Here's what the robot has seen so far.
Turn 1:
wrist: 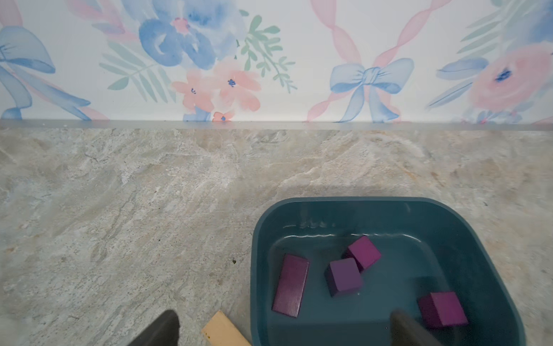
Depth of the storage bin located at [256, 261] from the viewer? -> Approximately 8.7 inches.
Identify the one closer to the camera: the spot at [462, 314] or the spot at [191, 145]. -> The spot at [462, 314].
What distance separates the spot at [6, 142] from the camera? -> Approximately 15.0 inches.
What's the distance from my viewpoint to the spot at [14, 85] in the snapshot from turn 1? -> Approximately 15.5 inches.
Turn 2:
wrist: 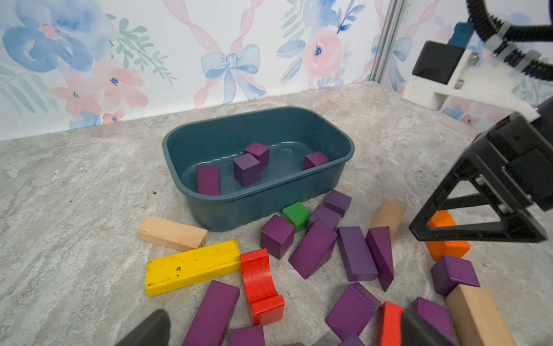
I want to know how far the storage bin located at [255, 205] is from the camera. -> Approximately 10.8 inches.
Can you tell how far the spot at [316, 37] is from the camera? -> Approximately 25.1 inches.
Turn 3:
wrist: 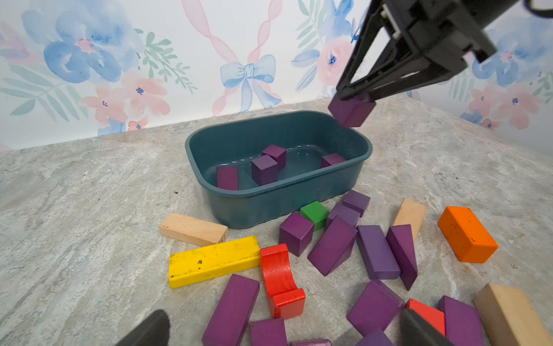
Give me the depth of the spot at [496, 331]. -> Approximately 7.6 inches.
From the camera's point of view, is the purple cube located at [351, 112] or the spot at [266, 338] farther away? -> The purple cube located at [351, 112].
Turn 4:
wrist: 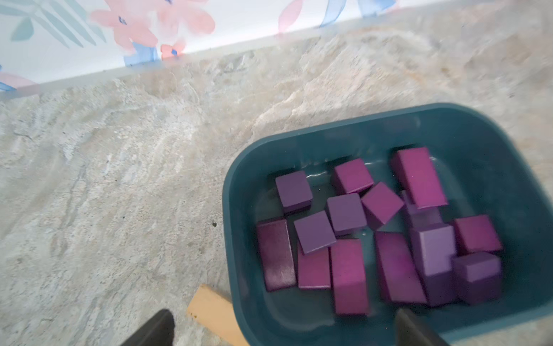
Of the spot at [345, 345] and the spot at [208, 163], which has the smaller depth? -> The spot at [345, 345].
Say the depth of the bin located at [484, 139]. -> Approximately 8.0 inches.
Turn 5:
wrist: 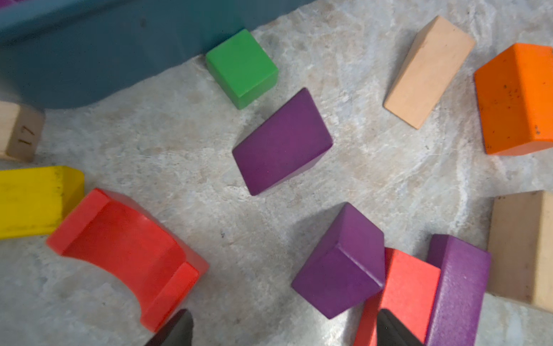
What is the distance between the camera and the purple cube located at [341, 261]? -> Approximately 4.3 inches.
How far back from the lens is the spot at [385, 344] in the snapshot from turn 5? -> Approximately 3.2 inches.
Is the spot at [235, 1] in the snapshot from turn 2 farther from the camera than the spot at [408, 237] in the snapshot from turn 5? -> Yes.
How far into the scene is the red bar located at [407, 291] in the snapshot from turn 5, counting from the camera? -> Approximately 4.8 inches.
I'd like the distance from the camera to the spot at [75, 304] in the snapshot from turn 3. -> Approximately 8.7 inches.
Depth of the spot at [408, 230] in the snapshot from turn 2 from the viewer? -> Approximately 12.1 inches.
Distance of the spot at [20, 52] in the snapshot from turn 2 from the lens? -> Approximately 15.5 inches.
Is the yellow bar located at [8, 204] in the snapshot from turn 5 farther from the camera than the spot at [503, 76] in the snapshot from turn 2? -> No.
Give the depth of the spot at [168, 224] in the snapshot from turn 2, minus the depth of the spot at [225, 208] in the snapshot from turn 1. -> -2.1 inches.
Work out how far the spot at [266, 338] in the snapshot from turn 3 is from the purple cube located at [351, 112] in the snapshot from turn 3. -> Approximately 7.6 inches.
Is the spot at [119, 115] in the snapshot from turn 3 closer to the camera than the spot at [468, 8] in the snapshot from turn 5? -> No.
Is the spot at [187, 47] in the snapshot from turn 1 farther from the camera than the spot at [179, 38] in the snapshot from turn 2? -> No.
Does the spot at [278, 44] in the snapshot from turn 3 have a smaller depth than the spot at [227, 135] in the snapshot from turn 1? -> No.
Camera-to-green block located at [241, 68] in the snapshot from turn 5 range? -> Approximately 5.3 inches.
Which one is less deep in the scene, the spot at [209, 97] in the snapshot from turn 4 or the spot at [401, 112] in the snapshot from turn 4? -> The spot at [401, 112] in the snapshot from turn 4.
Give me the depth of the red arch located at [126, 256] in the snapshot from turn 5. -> Approximately 4.5 inches.
